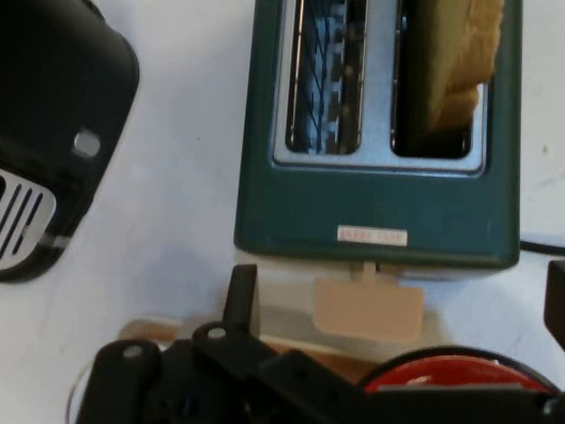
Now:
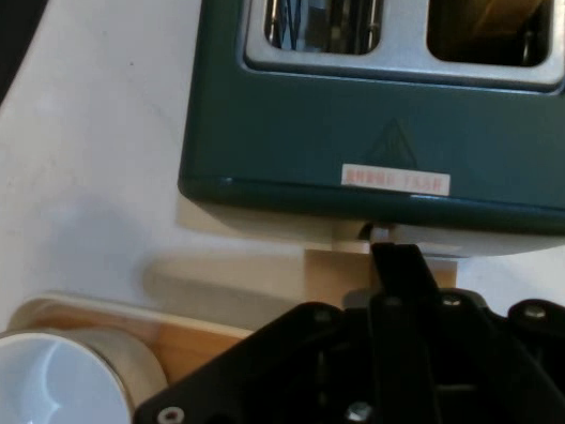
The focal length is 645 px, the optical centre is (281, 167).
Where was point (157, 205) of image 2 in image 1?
[222, 246]
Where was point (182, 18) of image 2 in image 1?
[235, 102]
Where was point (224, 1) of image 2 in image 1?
[259, 120]
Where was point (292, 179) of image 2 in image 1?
[306, 237]
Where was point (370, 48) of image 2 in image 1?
[355, 148]
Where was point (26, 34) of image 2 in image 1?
[120, 121]
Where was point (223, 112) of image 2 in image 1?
[261, 195]
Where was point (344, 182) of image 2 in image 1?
[339, 238]
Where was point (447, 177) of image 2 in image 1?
[405, 231]
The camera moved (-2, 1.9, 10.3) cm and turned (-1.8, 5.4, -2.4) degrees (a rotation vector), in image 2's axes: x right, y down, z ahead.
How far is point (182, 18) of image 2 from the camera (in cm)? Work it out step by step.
Same point in image 1: (235, 102)
Lens distortion: small
With the camera's turn undone = (235, 102) rotated by (1.8, -5.4, 2.4) degrees = (176, 77)
Shift in y = 77 - 18 = 59 px
Pixels from centre = 77 - 167 = -90 px
Depth = (focal length * move down - pixels from centre * move ahead) / shift = (645 * 1.9 - (-90) * 10.3) / 59 = (1225.5 - (-927)) / 59 = 2152.5 / 59 = 36.5 cm
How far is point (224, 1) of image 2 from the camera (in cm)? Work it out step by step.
Same point in image 1: (259, 120)
Lens distortion: small
With the camera's turn undone = (259, 120) rotated by (1.8, -5.4, 2.4) degrees = (200, 97)
Shift in y = 97 - 1 = 96 px
Pixels from centre = 97 - 167 = -70 px
Depth = (focal length * move down - pixels from centre * move ahead) / shift = (645 * 1.9 - (-70) * 10.3) / 96 = (1225.5 - (-721)) / 96 = 1946.5 / 96 = 20.3 cm
